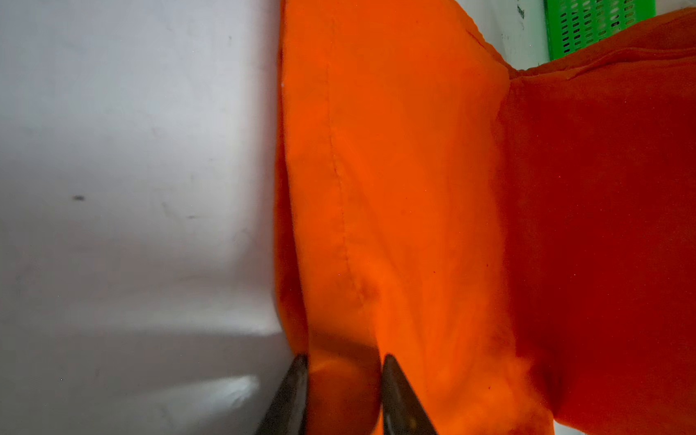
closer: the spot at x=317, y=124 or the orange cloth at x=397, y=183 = The spot at x=317, y=124.
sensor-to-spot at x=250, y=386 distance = 88 mm.
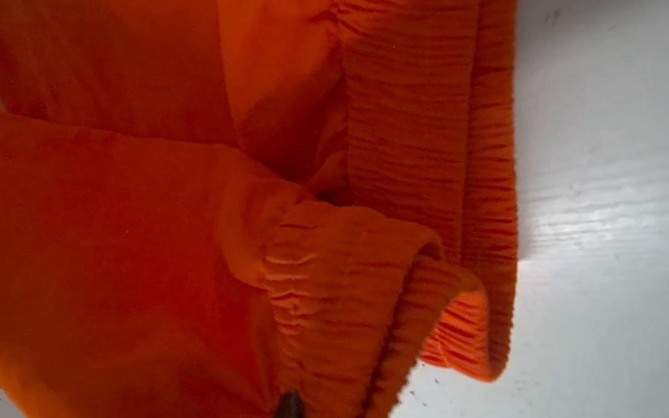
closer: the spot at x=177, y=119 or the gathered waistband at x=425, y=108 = The gathered waistband at x=425, y=108.
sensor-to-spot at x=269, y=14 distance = 130 mm.
